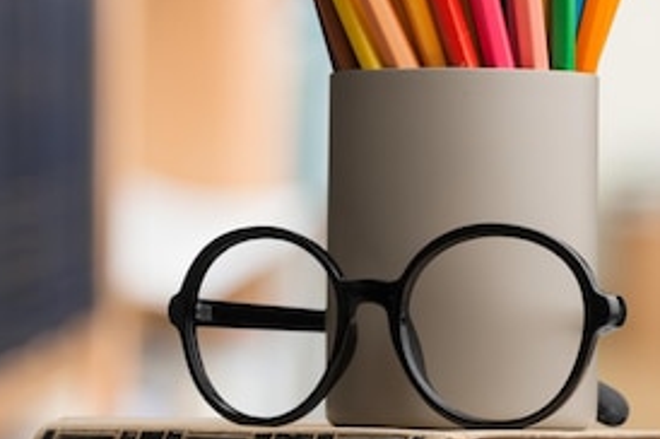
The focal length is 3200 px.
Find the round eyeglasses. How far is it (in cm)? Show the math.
Location: (314, 314)
Opposite edges: (174, 324), (622, 319)
Span in the image = √((622 − 174)² + (324 − 319)²) = 448 px
Actual span ≈ 13.7 cm
Depth = focal length × actual span / span in the image = 3200 × 13.7 / 448 = 97.9 cm
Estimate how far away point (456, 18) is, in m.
0.97
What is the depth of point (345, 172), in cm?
98.1
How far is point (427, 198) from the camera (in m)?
0.97
